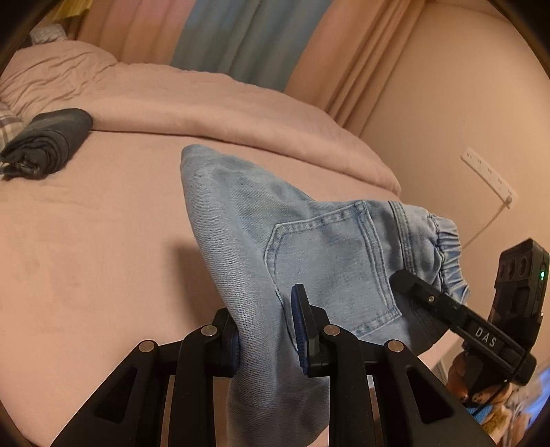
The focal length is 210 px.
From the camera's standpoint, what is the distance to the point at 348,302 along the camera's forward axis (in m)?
0.142

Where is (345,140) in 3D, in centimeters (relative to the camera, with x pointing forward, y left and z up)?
(79.0, -29.6, 39.4)

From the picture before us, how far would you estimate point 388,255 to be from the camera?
156 millimetres

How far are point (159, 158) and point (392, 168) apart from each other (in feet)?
4.236

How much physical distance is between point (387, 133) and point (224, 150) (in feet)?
3.947

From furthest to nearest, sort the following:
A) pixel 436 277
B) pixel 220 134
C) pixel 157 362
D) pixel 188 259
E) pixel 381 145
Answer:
pixel 381 145
pixel 220 134
pixel 188 259
pixel 436 277
pixel 157 362

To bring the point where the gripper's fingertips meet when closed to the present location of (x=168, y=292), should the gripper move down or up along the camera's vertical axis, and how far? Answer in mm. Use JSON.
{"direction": "down", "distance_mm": 30}

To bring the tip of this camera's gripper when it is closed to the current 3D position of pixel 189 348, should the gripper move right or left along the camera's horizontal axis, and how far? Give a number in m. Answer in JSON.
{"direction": "left", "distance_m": 0.032}

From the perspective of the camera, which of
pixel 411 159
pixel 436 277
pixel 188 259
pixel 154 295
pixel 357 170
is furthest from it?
pixel 411 159

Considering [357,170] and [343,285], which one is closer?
[343,285]

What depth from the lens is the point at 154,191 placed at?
30.9 centimetres

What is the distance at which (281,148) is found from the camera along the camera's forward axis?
0.583 m

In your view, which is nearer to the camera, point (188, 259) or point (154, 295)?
point (154, 295)

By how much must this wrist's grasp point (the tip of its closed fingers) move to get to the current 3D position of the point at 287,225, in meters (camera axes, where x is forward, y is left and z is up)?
(0.019, -0.009, 0.042)

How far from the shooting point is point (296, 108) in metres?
0.929

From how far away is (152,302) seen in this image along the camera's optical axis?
19.4 centimetres

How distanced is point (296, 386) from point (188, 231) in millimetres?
246

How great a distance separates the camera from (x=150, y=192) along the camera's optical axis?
0.303 meters

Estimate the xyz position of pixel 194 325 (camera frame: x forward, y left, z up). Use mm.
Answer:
(199, 85, -96)

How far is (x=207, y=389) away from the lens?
0.168 ft

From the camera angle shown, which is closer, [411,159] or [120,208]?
[120,208]

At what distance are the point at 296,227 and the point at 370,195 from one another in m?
0.620

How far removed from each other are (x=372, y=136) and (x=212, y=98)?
3.863 feet

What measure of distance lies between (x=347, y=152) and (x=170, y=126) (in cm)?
57.2

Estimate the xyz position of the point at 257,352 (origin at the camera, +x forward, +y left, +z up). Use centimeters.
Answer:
(8.8, 0.8, -5.5)

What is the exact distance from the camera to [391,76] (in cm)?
100.8

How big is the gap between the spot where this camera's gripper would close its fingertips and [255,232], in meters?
0.039
